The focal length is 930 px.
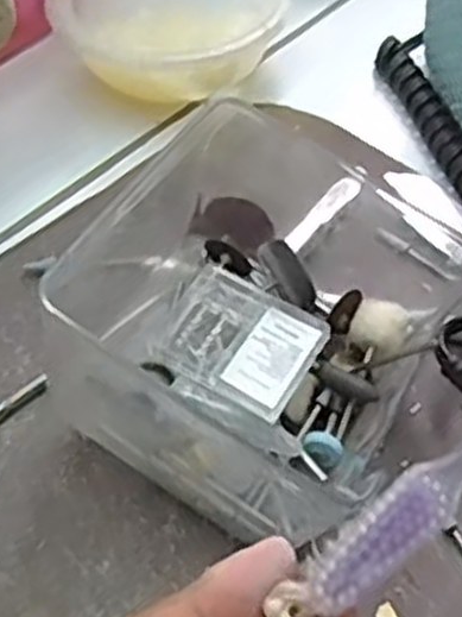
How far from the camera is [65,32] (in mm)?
375

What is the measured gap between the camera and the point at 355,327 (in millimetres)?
295

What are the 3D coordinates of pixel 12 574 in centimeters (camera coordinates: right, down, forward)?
(-6.0, 7.2, 27.3)

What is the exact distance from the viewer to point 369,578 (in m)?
0.195

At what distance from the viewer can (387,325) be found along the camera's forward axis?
0.293m

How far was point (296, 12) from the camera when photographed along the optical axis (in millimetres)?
473

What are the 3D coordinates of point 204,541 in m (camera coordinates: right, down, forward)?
(-0.007, 0.065, 0.278)

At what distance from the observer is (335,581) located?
0.642ft

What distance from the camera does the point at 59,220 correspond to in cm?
35.4

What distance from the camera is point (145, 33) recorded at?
380 mm

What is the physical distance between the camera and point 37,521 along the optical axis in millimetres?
283
